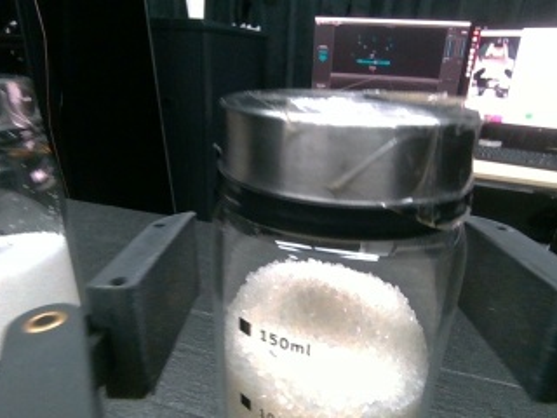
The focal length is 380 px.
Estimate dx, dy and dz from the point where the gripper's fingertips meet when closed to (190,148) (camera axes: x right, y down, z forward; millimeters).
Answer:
(-374, -255, 1465)

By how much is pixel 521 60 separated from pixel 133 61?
145.7 cm

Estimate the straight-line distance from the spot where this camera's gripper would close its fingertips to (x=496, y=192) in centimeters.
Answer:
130.6

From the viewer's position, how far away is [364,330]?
2.71 inches

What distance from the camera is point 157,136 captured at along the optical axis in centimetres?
121.9

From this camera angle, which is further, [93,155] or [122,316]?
[93,155]

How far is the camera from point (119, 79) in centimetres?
118.8

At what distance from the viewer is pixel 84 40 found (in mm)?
1187

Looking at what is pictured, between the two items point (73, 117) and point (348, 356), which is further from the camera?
point (73, 117)

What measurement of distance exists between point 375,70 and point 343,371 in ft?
6.010

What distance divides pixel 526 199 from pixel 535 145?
51.6 centimetres

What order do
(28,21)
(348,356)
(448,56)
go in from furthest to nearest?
(448,56) > (28,21) > (348,356)

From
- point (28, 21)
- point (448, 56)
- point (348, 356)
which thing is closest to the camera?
point (348, 356)

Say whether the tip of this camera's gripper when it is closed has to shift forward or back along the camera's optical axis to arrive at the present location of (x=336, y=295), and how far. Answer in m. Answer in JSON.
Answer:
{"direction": "back", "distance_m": 0.045}

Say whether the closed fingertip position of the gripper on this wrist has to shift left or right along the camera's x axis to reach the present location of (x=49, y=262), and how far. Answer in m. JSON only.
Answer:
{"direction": "left", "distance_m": 0.100}

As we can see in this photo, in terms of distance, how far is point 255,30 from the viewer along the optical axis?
185.5cm

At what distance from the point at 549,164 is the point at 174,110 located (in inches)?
55.38

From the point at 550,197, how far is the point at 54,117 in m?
1.654

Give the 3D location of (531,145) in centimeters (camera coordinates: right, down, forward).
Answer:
(107.3, -26.9, 155.4)

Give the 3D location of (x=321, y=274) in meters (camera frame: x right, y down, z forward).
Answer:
(0.008, 0.011, 0.066)

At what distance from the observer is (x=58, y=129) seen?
132.5 centimetres

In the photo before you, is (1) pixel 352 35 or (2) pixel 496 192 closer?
(2) pixel 496 192

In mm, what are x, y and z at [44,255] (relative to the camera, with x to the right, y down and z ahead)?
(-87, 17, 144)

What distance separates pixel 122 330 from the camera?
0.235ft

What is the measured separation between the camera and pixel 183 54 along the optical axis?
1445 millimetres

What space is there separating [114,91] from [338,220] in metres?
1.321

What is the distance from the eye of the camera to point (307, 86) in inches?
80.38
